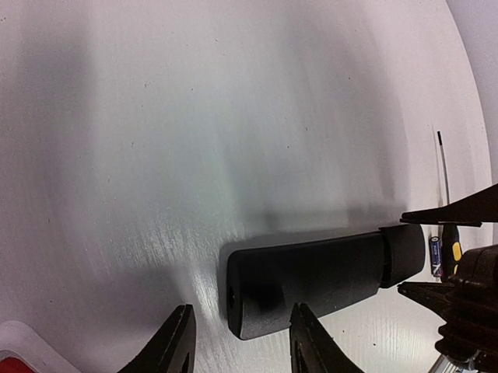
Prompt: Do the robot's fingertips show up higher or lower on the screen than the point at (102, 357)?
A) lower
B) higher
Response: B

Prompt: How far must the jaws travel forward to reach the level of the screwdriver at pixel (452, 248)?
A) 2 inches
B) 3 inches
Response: B

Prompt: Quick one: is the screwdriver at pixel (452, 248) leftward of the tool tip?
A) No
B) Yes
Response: A

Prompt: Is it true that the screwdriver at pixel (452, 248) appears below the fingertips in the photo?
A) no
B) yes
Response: A

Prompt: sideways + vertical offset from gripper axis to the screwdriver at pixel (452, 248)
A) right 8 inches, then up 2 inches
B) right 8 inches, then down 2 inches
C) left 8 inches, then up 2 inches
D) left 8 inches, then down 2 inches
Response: B

